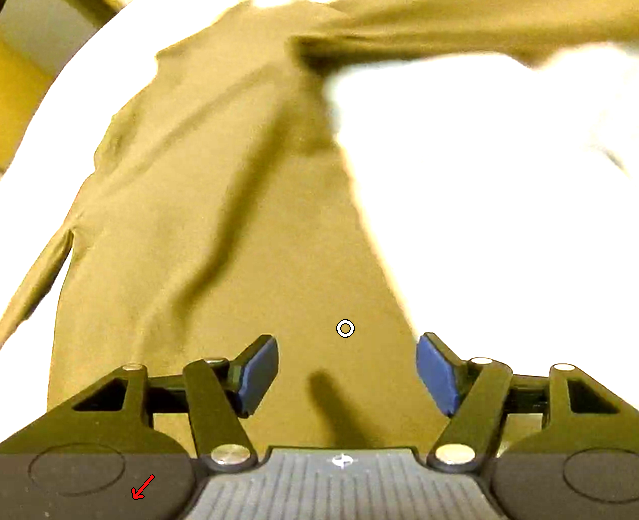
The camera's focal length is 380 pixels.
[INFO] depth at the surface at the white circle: 19 cm
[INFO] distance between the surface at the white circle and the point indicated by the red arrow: 15 cm
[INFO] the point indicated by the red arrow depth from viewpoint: 4 cm
